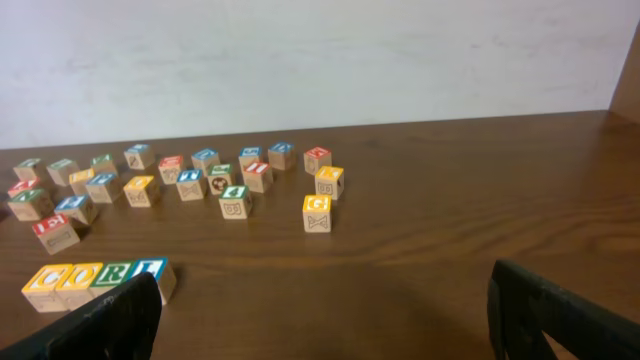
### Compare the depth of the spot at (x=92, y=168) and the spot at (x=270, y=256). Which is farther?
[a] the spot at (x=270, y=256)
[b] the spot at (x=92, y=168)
[b] the spot at (x=92, y=168)

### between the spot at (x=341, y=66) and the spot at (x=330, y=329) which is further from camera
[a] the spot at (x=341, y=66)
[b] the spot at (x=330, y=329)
[a] the spot at (x=341, y=66)

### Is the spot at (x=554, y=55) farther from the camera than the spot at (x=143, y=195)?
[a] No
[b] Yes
[b] Yes

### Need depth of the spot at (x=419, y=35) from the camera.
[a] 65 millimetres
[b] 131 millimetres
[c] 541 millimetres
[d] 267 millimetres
[c] 541 millimetres

